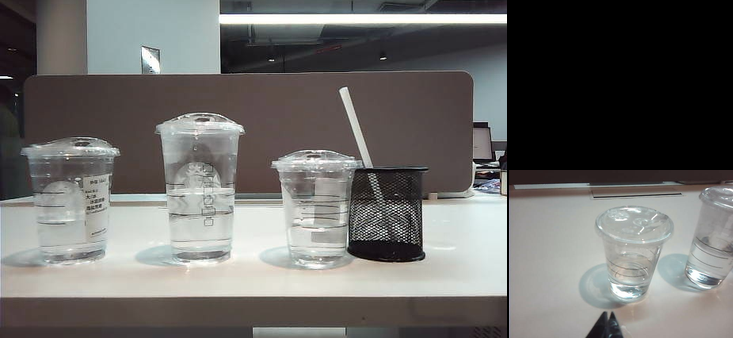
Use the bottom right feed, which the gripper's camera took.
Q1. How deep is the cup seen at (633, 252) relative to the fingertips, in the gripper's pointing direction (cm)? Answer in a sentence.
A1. The forward distance from the fingertips along the gripper's pointing direction to the cup seen at (633, 252) is 9.2 centimeters.

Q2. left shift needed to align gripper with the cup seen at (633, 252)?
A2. No.

